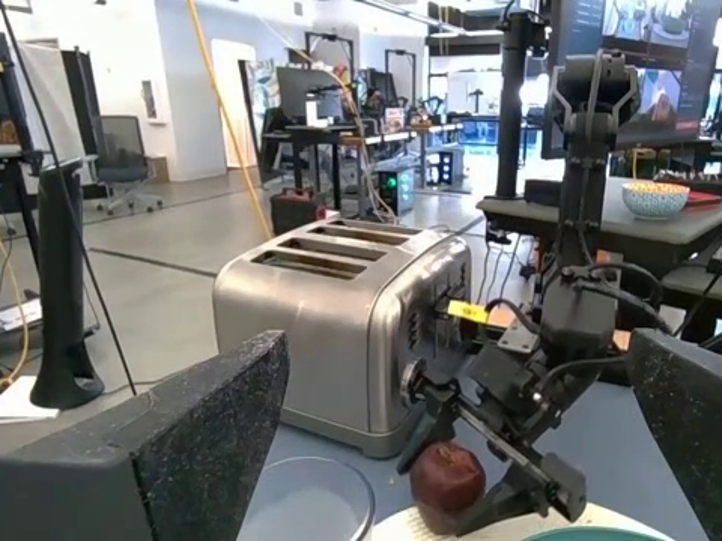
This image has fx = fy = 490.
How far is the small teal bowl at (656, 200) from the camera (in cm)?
98.8
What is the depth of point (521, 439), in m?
0.41
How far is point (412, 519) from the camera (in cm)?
46.0
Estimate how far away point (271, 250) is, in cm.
60.7
